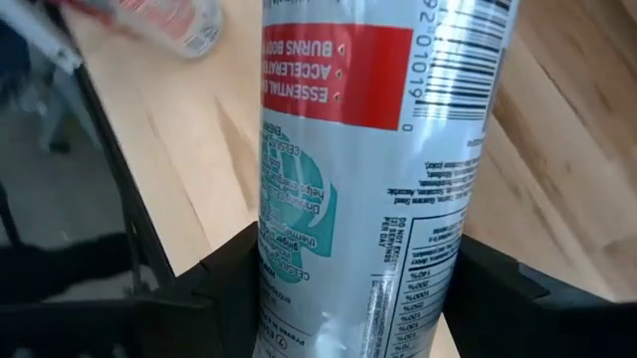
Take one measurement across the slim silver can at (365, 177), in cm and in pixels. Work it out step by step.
True span ~ 4.9 cm
Edge pixels: (261, 175), (473, 181)
Span in the image = sqrt((473 - 261)**2 + (181 - 175)**2) = 212 px
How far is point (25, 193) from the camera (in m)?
0.378
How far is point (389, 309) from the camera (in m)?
0.073
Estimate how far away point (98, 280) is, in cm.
34.1
